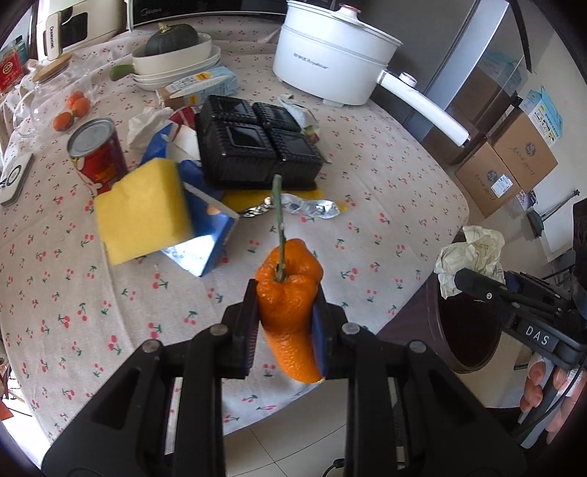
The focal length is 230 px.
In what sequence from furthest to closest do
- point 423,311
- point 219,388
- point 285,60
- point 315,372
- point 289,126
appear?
1. point 285,60
2. point 423,311
3. point 289,126
4. point 315,372
5. point 219,388

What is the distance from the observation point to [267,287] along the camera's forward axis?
0.10 meters

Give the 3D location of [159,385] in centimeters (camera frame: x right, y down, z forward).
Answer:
(-4.0, 5.0, 5.1)

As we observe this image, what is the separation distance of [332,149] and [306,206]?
12.7 cm

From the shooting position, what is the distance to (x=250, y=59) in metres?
0.40

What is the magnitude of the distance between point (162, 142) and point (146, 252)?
11.2 centimetres

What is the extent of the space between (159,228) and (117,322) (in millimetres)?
101

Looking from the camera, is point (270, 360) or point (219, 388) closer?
point (219, 388)

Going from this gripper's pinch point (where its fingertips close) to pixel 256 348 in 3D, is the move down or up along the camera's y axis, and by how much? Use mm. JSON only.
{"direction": "down", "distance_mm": 60}

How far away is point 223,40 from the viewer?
1.192 ft

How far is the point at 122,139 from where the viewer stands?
230mm

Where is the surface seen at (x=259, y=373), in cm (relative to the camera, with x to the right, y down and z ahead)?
(-1.9, 11.3, 15.2)

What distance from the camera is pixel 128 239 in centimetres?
13.8

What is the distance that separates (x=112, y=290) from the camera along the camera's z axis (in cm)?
15.3

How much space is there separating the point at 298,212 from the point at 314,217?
18 millimetres

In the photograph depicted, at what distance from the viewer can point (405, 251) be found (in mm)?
232

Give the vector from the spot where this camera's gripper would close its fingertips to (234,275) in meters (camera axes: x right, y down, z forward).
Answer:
(-0.042, 0.004, 0.058)

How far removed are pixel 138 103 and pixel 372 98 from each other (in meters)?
0.60

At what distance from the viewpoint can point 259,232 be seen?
21.3cm

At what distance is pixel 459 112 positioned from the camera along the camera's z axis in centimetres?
41.3

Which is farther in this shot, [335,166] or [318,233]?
[335,166]

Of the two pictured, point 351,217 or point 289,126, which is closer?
point 289,126

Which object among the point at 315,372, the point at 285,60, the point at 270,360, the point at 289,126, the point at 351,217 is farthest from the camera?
the point at 285,60

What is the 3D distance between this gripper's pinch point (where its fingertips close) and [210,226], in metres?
0.07

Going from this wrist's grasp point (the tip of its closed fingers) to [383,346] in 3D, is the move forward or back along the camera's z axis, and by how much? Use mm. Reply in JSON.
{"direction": "back", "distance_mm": 59}

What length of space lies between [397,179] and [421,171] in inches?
3.22

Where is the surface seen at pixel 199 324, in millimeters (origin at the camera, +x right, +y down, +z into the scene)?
(-68, 75, 162)
